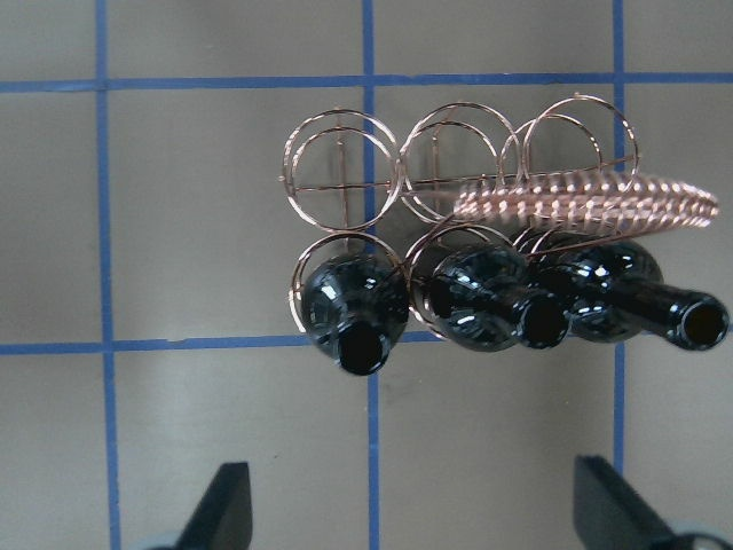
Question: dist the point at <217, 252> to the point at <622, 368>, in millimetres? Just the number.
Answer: 399

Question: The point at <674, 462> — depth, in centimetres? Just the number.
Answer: 51.6

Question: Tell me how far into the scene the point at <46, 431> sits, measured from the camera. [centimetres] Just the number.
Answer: 48.7

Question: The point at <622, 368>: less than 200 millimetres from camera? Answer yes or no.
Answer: no

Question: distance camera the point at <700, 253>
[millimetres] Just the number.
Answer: 505

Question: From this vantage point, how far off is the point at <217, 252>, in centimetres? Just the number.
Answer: 48.5

